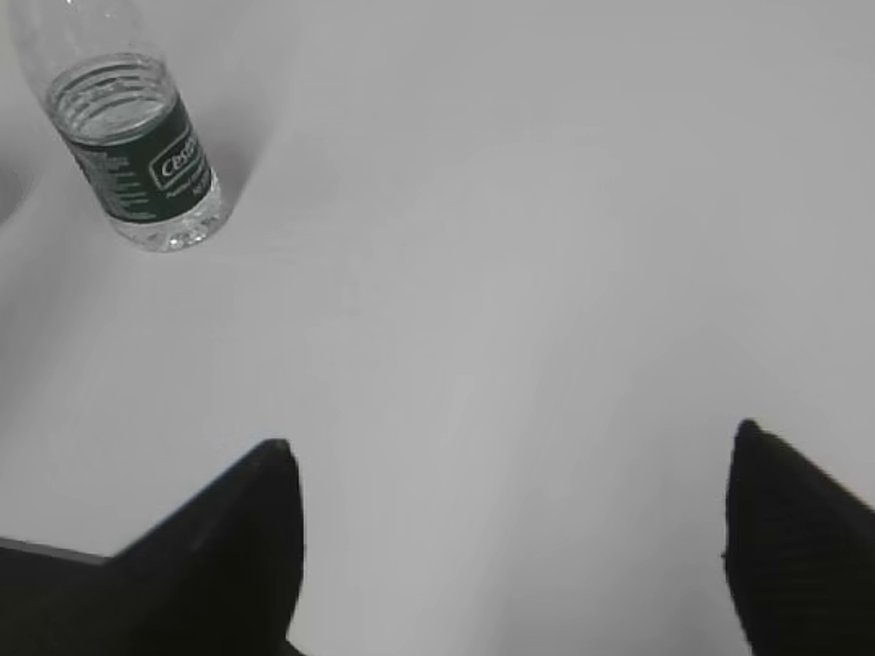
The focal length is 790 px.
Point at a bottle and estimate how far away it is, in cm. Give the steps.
Location: (94, 72)
Opposite edges: (54, 125), (165, 66)
Size in pixels = sqrt((165 - 54)**2 + (125 - 66)**2) = 126 px
Actual size ~ 5.5 cm
Depth = focal length * actual size / size in pixels = 790 * 5.5 / 126 = 34.5 cm
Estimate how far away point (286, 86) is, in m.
0.510
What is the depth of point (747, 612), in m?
0.112
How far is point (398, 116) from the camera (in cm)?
49.3
